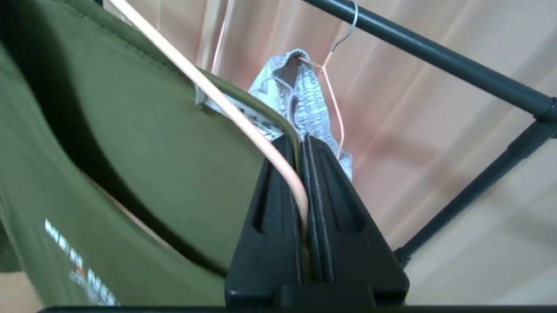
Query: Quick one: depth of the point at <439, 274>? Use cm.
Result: ~83.4 cm
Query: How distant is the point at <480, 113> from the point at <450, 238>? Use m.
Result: ~0.364 m
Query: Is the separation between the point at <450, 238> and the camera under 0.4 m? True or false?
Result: false
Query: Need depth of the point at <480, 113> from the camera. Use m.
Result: ~0.574 m
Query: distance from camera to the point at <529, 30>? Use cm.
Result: ~48.1 cm
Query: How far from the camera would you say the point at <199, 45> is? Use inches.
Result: ~30.1 in
